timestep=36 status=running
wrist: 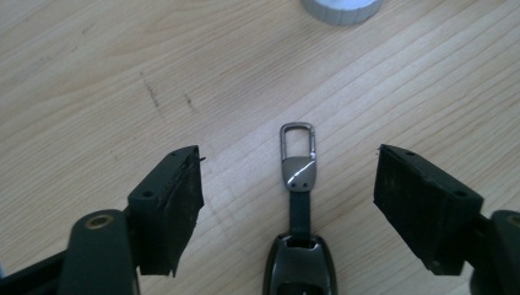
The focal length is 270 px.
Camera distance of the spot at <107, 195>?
7.0 inches.
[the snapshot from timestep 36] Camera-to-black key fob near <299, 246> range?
5.8 inches.
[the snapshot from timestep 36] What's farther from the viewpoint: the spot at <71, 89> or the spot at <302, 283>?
The spot at <71, 89>.
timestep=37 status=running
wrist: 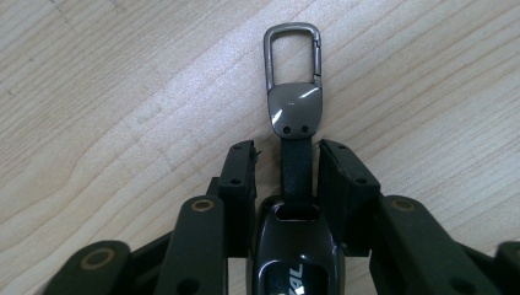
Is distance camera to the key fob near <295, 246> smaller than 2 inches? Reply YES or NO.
NO.
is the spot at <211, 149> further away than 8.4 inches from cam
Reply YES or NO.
NO.
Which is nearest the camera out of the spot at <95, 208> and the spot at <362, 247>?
The spot at <362, 247>.
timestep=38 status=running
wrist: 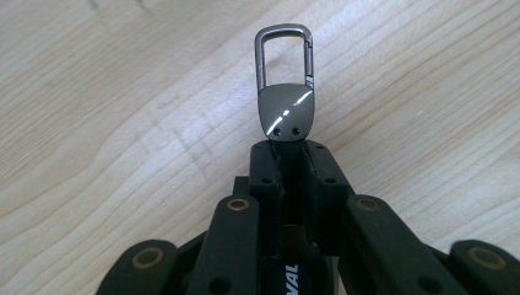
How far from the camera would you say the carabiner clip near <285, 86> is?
4.0 inches.
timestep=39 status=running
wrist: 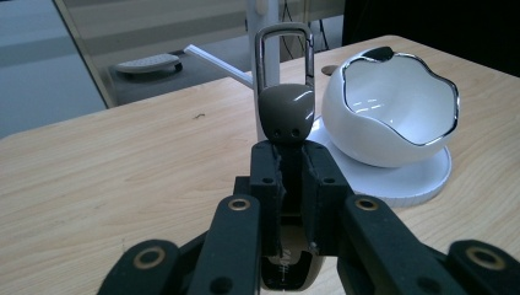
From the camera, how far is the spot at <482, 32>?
35.6 inches.
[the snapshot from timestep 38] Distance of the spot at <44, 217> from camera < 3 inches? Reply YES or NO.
NO.
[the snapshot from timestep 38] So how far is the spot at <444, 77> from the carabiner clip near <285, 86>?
3.2 inches.
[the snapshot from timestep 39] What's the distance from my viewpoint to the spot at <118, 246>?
9.8 inches.
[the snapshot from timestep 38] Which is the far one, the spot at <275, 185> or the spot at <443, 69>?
The spot at <443, 69>.
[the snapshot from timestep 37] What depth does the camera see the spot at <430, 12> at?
3.9 inches.
